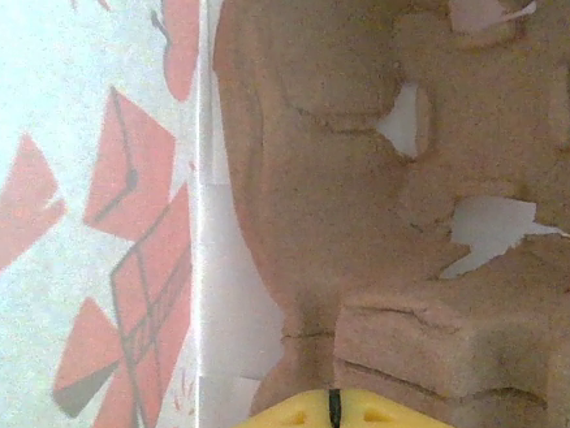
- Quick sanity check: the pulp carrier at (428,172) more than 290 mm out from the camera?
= no
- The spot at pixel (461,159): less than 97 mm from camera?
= no
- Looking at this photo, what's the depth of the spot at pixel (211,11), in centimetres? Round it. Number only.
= 15
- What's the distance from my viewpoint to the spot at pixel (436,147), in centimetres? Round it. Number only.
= 15
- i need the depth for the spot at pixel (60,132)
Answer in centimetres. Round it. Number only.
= 16
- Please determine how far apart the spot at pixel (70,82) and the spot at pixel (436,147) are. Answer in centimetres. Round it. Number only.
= 11
